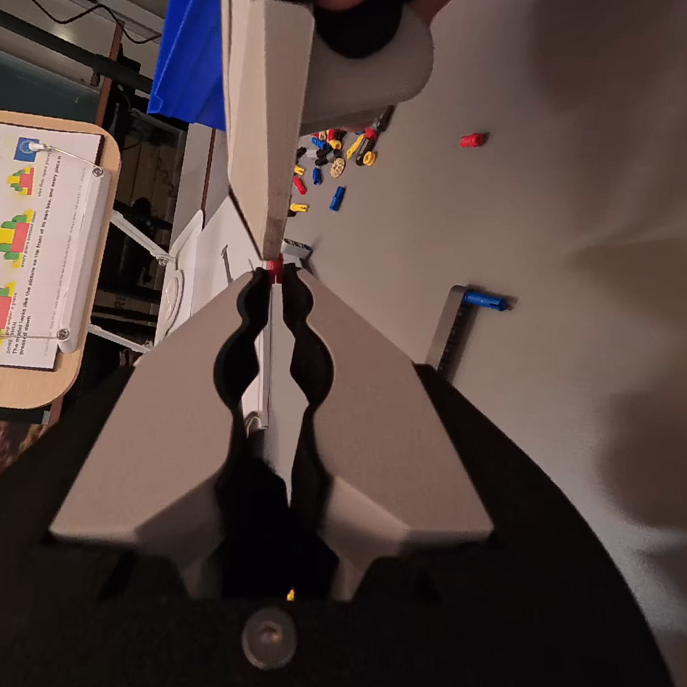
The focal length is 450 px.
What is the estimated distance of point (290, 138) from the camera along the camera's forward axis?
0.114 meters

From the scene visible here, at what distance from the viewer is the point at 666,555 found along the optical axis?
0.434 feet

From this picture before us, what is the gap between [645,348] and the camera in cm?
14.4

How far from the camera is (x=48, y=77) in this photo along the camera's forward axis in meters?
3.688

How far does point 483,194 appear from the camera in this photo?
0.201 m

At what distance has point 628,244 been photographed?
5.98 inches

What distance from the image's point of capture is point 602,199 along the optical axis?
161 millimetres

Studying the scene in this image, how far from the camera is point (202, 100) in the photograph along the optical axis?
44.7cm

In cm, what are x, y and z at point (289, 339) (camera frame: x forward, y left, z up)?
(31.5, 4.3, 0.5)

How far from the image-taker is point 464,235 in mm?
205

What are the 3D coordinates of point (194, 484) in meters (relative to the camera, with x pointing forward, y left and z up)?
(0.069, 0.024, -0.022)

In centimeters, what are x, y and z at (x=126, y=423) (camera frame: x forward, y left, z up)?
(7.7, 4.1, -1.4)

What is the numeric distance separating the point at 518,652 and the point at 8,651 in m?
0.057
